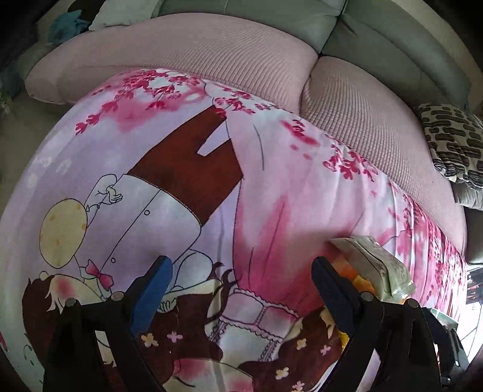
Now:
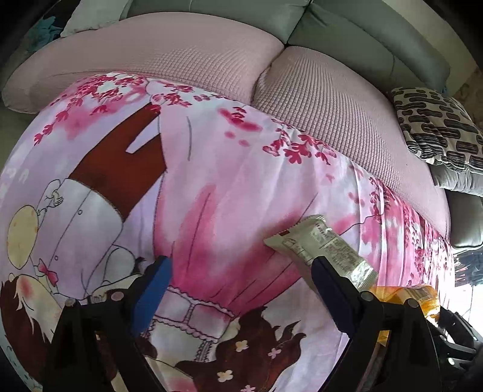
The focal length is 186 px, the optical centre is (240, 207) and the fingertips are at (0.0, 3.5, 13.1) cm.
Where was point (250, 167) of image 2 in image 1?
[314, 180]
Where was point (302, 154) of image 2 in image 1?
[353, 170]
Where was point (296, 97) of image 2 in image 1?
[340, 112]
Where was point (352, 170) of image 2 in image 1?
[390, 186]
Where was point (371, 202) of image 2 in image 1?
[404, 217]
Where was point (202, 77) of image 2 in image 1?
[255, 84]
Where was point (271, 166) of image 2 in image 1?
[330, 181]
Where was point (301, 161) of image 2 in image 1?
[353, 178]
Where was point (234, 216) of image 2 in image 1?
[304, 225]
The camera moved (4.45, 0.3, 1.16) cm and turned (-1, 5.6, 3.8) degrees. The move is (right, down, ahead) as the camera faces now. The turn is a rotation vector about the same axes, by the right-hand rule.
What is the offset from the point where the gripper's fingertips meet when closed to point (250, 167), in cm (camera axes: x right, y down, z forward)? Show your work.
Same point in image 1: (314, 180)
Lens distortion: too large to triangulate
Estimated depth: about 16.4 cm
Right of the camera = (x - centre x) * depth / focal length = (250 - 240) * 16.4 / 186 = 0.9 cm
Down from the camera = (y - centre y) * depth / focal length = (167 - 207) * 16.4 / 186 = -3.5 cm
Offset = (right, down, depth) - fingertips = (0.9, -3.5, 16.4) - (0.0, 3.5, 13.1) = (0.9, -7.0, 3.3) cm
Between the fingers? no
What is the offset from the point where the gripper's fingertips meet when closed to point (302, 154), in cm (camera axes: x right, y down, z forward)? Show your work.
Same point in image 1: (353, 170)
Lens distortion: too large to triangulate
Estimated depth: about 19.0 cm
Right of the camera: about 6.8 cm
Down from the camera: about -5.8 cm
Offset = (right, down, depth) - fingertips = (6.8, -5.8, 19.0) - (0.0, 3.5, 13.1) = (6.8, -9.3, 5.9) cm
Between the fingers? no
